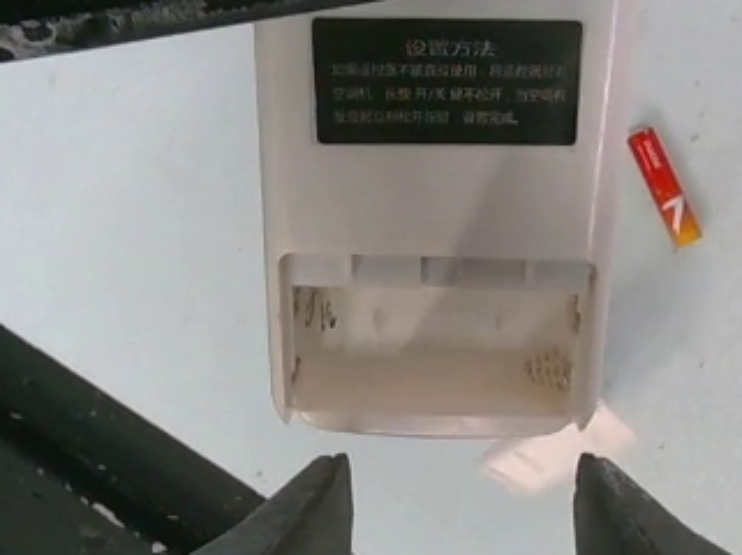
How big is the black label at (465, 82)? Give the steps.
Real size ≈ 3.7 cm
Edge pixels: (315, 82), (579, 82)
Apparent size = 579 - 315 = 264 px
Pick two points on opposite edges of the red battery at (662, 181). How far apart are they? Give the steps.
Real size ≈ 4.4 cm
Edge pixels: (639, 130), (691, 243)
Apparent size = sqrt((691 - 639)^2 + (243 - 130)^2) = 124 px
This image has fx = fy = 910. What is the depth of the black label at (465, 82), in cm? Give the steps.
Depth = focal length * real size / apparent size = 910 * 3.7 / 264 = 12.8 cm
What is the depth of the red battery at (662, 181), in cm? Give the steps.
Depth = focal length * real size / apparent size = 910 * 4.4 / 124 = 32.3 cm
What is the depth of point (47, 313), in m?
0.363
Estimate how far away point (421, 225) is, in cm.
13.6
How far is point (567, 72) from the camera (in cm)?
12.8
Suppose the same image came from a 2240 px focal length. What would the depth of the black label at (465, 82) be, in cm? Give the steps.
Depth = focal length * real size / apparent size = 2240 * 3.7 / 264 = 31.4 cm
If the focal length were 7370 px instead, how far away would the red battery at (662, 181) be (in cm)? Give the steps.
Depth = focal length * real size / apparent size = 7370 * 4.4 / 124 = 261.5 cm
